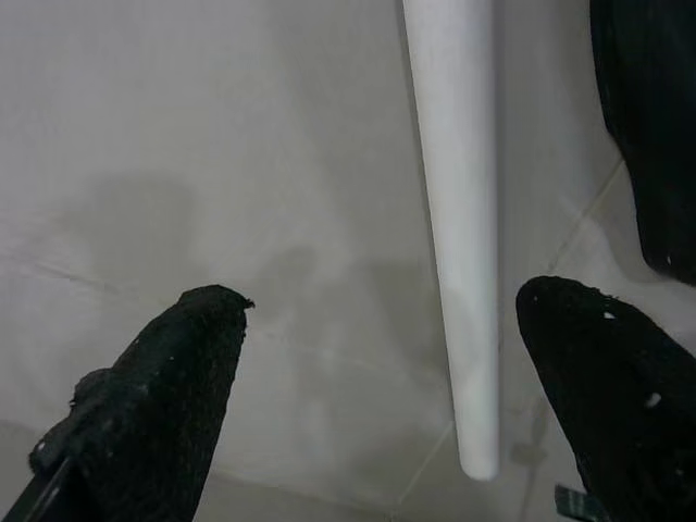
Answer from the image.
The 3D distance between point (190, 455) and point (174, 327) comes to 2cm.
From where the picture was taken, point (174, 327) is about 8cm away.
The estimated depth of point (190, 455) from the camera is 7cm.
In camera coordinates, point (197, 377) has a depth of 7cm.
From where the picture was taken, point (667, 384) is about 6cm away.
